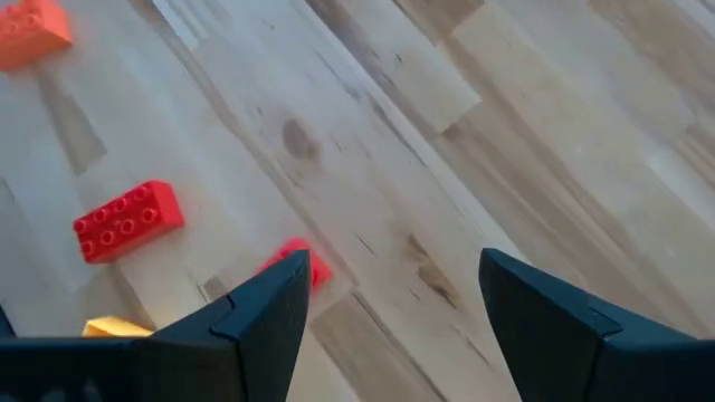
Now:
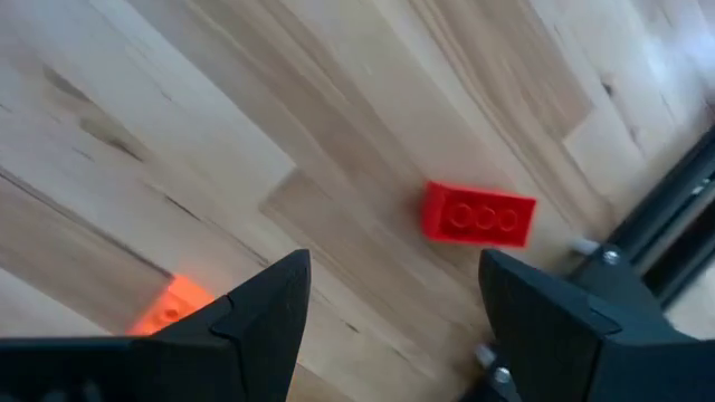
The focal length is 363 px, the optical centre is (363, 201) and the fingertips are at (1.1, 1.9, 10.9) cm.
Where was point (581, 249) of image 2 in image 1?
out of view
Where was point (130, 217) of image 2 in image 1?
[436, 353]
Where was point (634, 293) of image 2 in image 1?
out of view
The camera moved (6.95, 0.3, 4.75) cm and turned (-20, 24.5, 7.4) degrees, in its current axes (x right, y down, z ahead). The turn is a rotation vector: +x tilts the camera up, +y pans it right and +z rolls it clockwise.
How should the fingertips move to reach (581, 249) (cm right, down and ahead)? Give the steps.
Same point in image 1: out of view, so can't triangulate
Depth ~ 26.1 cm
Right of the camera = (x - centre x) * depth / focal length = (581 - 363) * 26.1 / 363 = 15.7 cm
Down from the camera = (y - centre y) * depth / focal length = (249 - 201) * 26.1 / 363 = 3.5 cm
From the fingertips = (right, down, depth) - fingertips = (15.7, 3.5, 26.1) - (1.1, 1.9, 10.9) = (14.6, 1.6, 15.2) cm
Between the fingers? no
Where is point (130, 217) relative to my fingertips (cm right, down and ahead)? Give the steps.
Same point in image 1: (436, 353)
Lens distortion: small
With the camera's turn undone = (436, 353) rotated by (20, -24.5, -7.4) degrees = (287, 217)
Shift in x = 287 - 130 = 157 px
Pixels from centre = 287 - 363 = -76 px
Depth = (focal length * move right - pixels from centre * move ahead) / shift = (363 * 6.95 - (-76) * 4.75) / 157 = (2522.85 - (-361)) / 157 = 2883.85 / 157 = 18.4 cm
Right of the camera ~ -12.0 cm
Down from the camera ~ 0.8 cm
From the fingertips = (right, down, depth) - fingertips = (-12.0, 0.8, 18.4) - (1.1, 1.9, 10.9) = (-13.1, -1.1, 7.5) cm
Between the fingers? no
